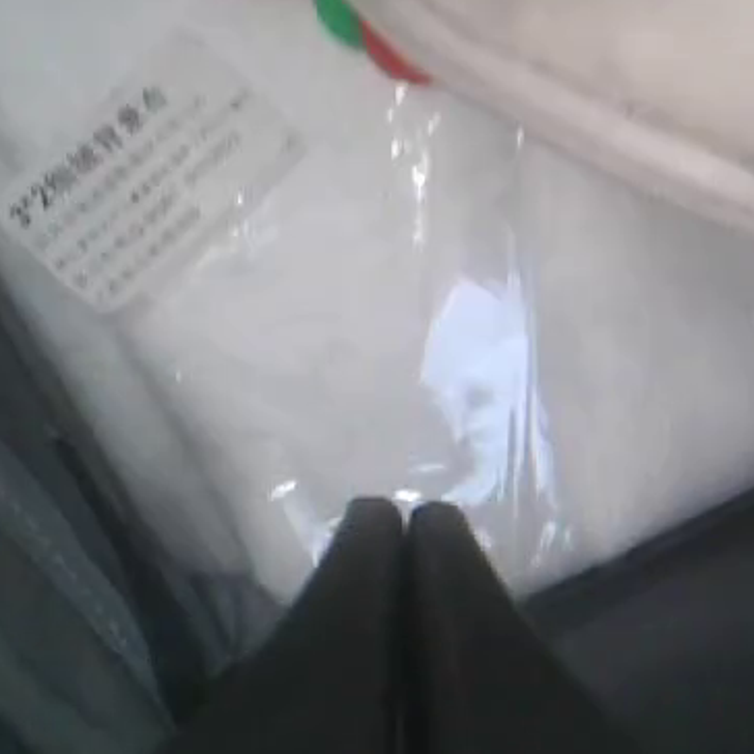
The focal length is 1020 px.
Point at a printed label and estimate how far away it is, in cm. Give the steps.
Location: (150, 168)
Opposite edges: (46, 268), (250, 87)
Apparent size = √((250 − 46)² + (268 − 87)²) = 273 px
Actual size ≈ 5.1 cm
Distance = focal length × actual size ÷ apparent size = 1020 × 5.1 ÷ 273 = 19.1 cm
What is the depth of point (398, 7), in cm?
18.7
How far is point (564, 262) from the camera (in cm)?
19.3
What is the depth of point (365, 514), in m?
0.111
